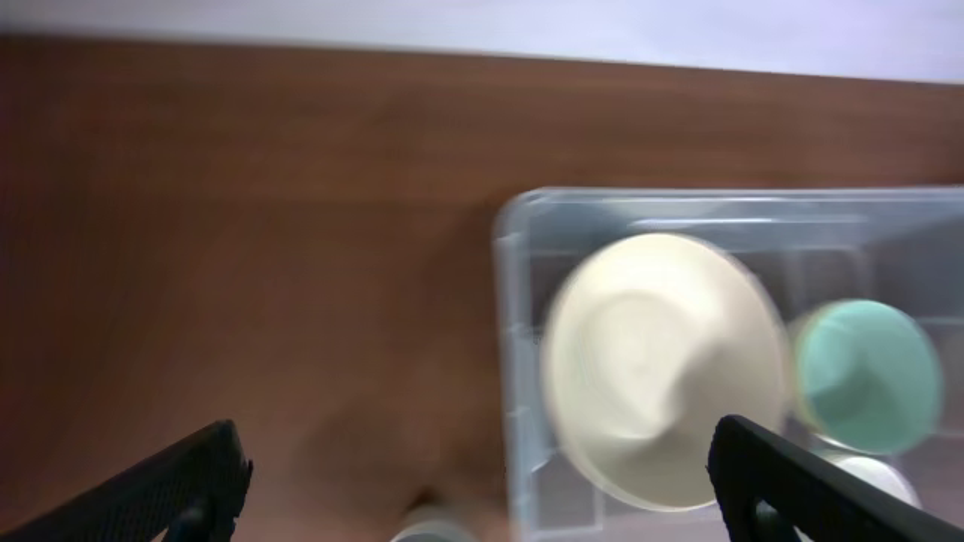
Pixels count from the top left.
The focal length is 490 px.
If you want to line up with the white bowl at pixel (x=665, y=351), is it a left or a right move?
right
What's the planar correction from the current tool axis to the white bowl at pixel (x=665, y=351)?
right: 6.1 inches and down: 6.8 inches
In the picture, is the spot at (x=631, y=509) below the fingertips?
yes
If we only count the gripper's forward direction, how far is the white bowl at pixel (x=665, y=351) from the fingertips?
10.8 inches
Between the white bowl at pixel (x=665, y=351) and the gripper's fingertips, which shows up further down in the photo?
the gripper's fingertips
